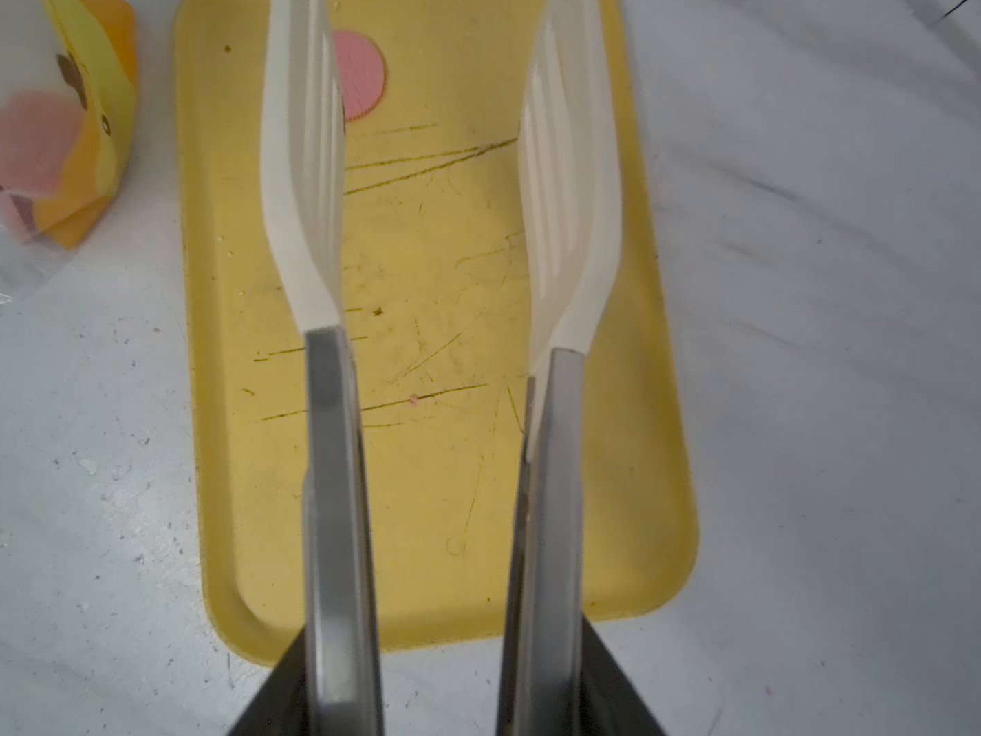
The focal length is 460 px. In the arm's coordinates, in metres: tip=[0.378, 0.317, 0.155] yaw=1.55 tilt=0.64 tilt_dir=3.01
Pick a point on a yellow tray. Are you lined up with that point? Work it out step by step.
Yellow tray: at (434, 524)
Going straight down, the gripper lands at: (425, 531)
Gap right in the image ≈ 0.005 m
Gap up in the image ≈ 0.003 m
Image right, in the arm's axes = (cos(yaw), sin(yaw)) = (cos(1.55), sin(1.55)) = (0.021, 1.000)
Image up, in the arm's axes = (-sin(yaw), cos(yaw)) = (-1.000, 0.021)
Move = gap right * image right + gap up * image up = 0.005 * (0.021, 1.000) + 0.003 * (-1.000, 0.021) = (-0.003, 0.005) m
Goal = tip + move = (0.378, 0.317) + (-0.003, 0.005) = (0.375, 0.322) m
Distance to move = sqrt((-0.003)^2 + 0.005^2) = 0.006 m
Lined up (within 0.02 m)? 0.006 < 0.02, so yes
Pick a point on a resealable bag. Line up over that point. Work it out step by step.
Resealable bag: at (17, 146)
Going straight down, the gripper lands at: (425, 531)
Gap right in the image ≈ -0.150 m
Gap up in the image ≈ 0.134 m
Image right, in the arm's axes = (cos(yaw), sin(yaw)) = (cos(1.55), sin(1.55)) = (0.021, 1.000)
Image up, in the arm's axes = (-sin(yaw), cos(yaw)) = (-1.000, 0.021)
Move = gap right * image right + gap up * image up = -0.150 * (0.021, 1.000) + 0.134 * (-1.000, 0.021) = (-0.137, -0.147) m
Goal = tip + move = (0.378, 0.317) + (-0.137, -0.147) = (0.241, 0.170) m
Distance to move = sqrt((-0.137)^2 + (-0.147)^2) = 0.201 m
Lined up to begin with (within 0.02 m)? 0.201 >= 0.02, so no
